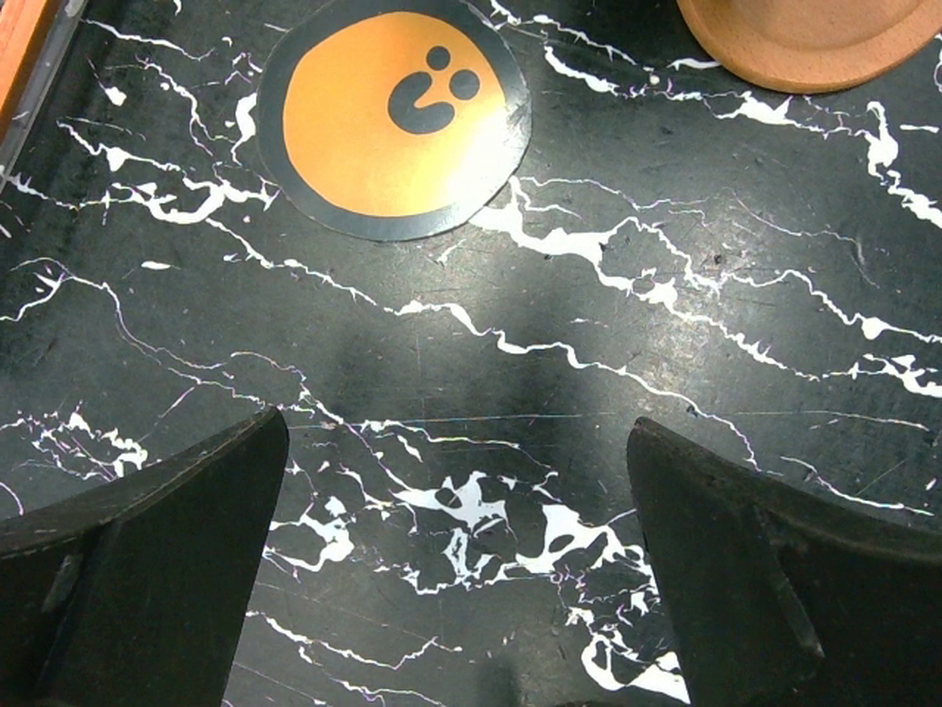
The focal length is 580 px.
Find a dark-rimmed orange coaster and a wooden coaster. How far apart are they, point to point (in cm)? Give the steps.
Dark-rimmed orange coaster: at (393, 102), depth ≈ 19.1 cm
Wooden coaster: at (786, 44), depth ≈ 17.4 cm
Offset across the image ≈ 12.2 cm
Depth offset = 19.1 - 17.4 = 1.7 cm
Straight-line distance = sqrt(offset across the image^2 + depth offset^2) = sqrt(12.2^2 + 1.7^2) = 12.3 cm
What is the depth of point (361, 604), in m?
0.21
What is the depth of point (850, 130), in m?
0.18
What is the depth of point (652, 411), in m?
0.20
